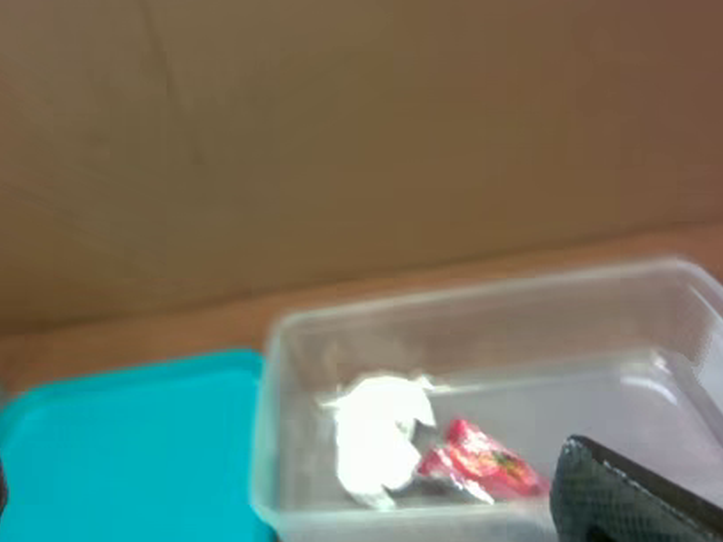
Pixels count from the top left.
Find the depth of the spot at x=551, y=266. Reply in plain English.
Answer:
I'd say 0.640 metres.
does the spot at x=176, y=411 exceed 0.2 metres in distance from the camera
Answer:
Yes.
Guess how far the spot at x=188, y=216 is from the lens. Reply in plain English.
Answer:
About 0.619 metres from the camera.
